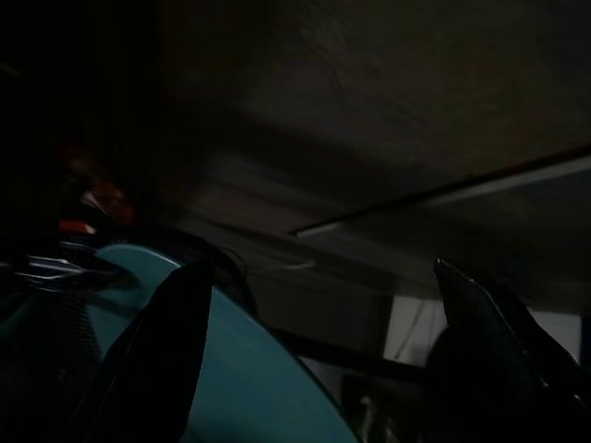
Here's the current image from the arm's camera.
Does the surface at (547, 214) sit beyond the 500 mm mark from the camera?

no

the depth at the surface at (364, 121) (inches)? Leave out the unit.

6.4

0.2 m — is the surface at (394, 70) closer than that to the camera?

yes

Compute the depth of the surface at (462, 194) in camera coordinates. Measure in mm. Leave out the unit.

214

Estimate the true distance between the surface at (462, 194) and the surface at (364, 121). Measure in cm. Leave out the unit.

8.8

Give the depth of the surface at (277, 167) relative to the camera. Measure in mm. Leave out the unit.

235

